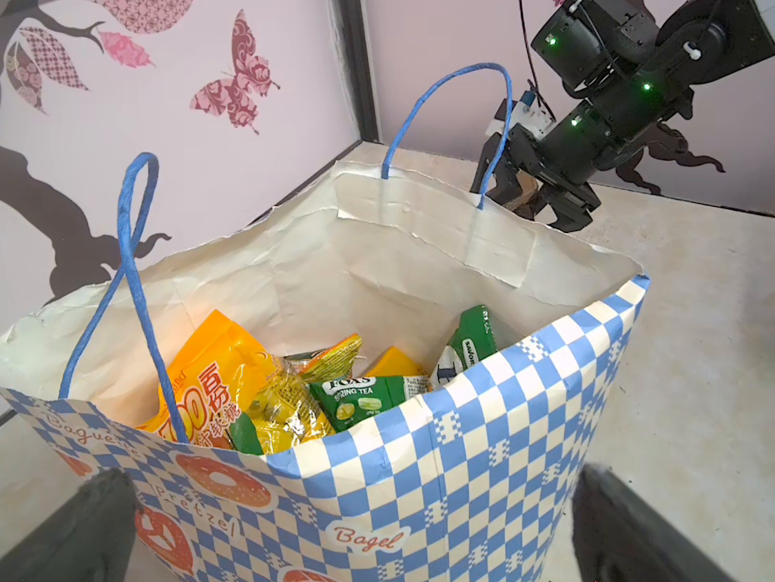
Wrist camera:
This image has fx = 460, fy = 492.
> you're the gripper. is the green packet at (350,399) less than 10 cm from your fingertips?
nope
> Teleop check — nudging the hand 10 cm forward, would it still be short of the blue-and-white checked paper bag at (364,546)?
nope
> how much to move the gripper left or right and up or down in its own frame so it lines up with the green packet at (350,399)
right 0.6 cm, down 18.8 cm
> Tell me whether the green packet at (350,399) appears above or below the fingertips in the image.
above
